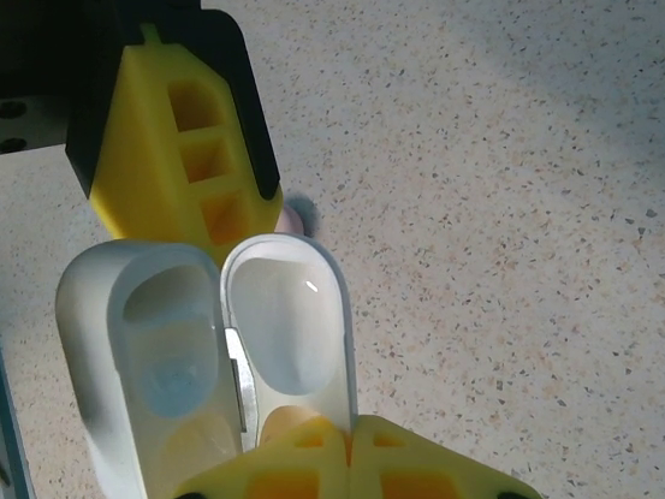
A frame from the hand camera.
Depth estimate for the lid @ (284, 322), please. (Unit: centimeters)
8.4 centimeters
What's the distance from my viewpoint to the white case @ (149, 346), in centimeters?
8.3 centimeters
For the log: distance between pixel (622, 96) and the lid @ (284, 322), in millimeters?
231 millimeters
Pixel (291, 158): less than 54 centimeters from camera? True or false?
true
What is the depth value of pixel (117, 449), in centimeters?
8.5 centimeters
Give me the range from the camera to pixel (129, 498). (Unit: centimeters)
8.6 centimeters
